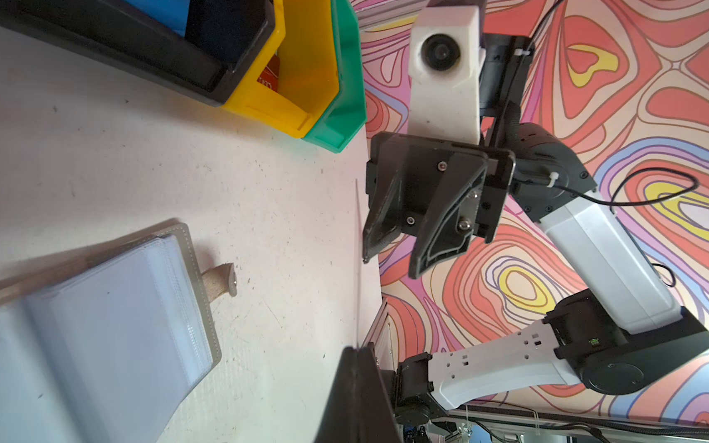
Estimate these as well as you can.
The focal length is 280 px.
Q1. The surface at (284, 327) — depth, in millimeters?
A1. Approximately 310 mm.

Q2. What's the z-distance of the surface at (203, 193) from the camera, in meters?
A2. It's about 0.213 m away.

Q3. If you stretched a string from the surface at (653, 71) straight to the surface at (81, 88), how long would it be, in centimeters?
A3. About 91.9 cm, straight-line.

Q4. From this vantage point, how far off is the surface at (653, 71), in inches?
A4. About 22.6 in from the camera.

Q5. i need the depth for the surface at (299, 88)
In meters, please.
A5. Maybe 0.295 m.

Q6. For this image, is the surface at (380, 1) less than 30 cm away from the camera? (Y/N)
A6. N

